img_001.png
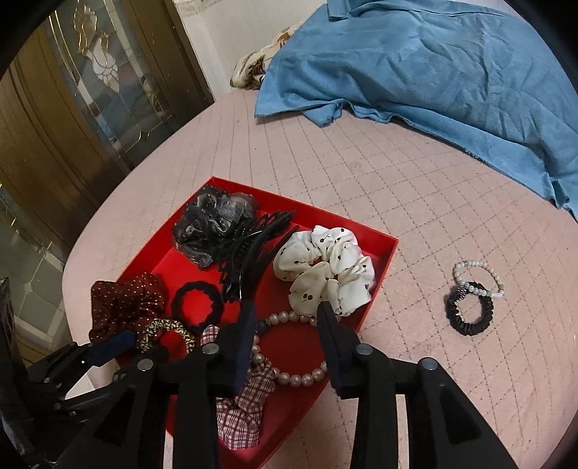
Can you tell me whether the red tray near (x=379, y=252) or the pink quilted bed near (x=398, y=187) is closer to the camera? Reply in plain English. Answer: I'd say the red tray.
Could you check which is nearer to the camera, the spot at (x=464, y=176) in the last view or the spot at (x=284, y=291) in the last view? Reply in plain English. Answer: The spot at (x=284, y=291) in the last view is in front.
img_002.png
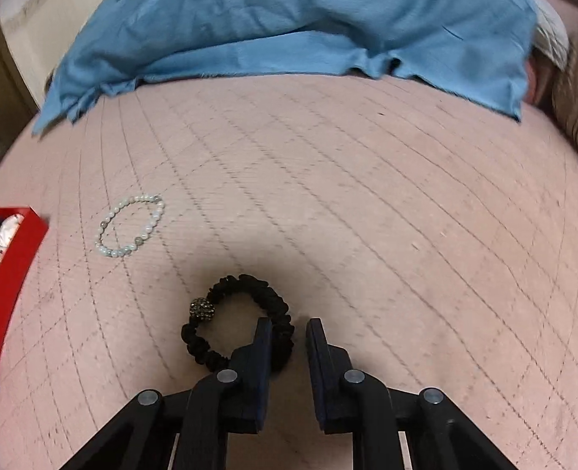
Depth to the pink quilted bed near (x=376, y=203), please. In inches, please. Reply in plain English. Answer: 6.6 inches.
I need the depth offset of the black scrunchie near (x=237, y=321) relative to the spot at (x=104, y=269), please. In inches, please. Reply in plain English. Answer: -0.9 inches.
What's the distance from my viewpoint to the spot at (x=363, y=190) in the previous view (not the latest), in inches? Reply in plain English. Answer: 10.1 inches from the camera.
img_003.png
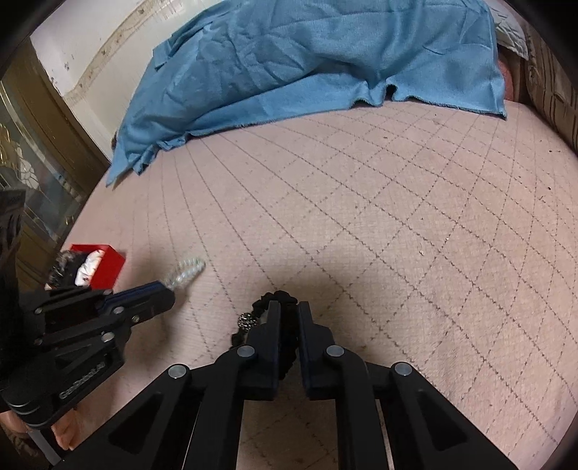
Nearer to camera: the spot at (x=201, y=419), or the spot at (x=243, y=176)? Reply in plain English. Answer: I'd say the spot at (x=201, y=419).
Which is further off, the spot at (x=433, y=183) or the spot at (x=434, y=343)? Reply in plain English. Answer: The more distant is the spot at (x=433, y=183).
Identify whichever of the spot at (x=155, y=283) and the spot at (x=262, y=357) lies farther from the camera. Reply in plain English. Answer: The spot at (x=155, y=283), I'd say.
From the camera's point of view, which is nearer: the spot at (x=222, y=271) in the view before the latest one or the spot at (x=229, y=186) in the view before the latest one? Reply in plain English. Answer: It looks like the spot at (x=222, y=271) in the view before the latest one is nearer.
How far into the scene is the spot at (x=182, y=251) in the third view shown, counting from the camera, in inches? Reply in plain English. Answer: The depth is 8.3 inches.
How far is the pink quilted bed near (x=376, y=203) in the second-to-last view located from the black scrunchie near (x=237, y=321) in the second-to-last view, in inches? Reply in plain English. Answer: That's roughly 4.5 inches.
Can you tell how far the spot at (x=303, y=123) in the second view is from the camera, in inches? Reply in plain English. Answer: Roughly 8.7 inches from the viewpoint.
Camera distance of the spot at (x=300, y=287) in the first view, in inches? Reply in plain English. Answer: I'd estimate 6.7 inches.
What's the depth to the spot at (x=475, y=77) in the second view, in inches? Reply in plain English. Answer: It's roughly 10.3 inches from the lens.
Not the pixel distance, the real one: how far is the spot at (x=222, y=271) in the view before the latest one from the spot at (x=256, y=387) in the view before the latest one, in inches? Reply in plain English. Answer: My estimate is 3.4 inches.
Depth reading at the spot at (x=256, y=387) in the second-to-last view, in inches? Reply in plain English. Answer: 2.8 inches or so.
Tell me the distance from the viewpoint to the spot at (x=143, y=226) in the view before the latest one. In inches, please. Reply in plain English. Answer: I'd estimate 6.8 inches.
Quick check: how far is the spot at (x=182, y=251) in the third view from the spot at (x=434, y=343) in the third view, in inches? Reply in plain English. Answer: About 8.9 inches, straight-line.
